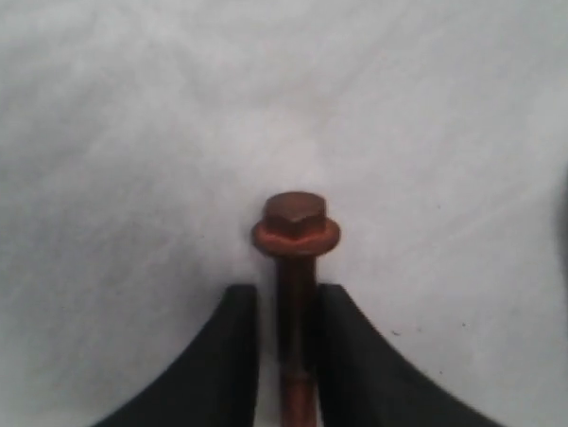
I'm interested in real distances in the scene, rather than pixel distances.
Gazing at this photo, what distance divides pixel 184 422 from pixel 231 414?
34 mm

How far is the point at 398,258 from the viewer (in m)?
0.12

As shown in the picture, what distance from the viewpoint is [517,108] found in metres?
0.12

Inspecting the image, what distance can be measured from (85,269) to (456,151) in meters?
0.09

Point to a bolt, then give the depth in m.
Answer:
[297,226], 0.099 m

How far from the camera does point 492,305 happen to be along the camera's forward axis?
0.14 meters

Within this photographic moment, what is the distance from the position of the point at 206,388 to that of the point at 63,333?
0.05m

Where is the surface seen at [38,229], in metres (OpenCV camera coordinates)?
(-0.053, 0.003, 0.102)

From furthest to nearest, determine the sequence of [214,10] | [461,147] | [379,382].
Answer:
[461,147] → [214,10] → [379,382]

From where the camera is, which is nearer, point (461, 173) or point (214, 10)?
point (214, 10)

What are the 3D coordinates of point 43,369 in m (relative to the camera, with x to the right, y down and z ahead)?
(-0.056, 0.036, 0.111)

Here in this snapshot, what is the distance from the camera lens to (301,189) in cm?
11.2

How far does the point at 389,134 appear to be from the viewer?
0.370 ft

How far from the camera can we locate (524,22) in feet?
0.37

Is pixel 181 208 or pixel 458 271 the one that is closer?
pixel 181 208

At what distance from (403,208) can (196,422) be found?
0.08 metres

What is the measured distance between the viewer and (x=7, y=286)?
0.341 ft

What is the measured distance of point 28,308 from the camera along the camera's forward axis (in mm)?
106
